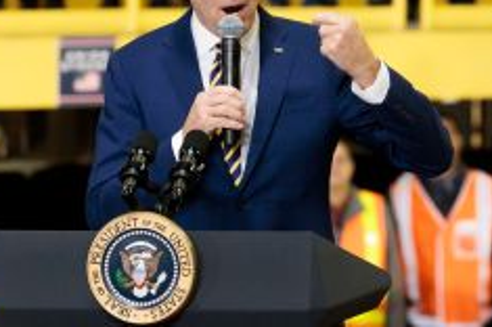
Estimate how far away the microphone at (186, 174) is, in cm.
455.3
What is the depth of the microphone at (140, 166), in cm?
457.2
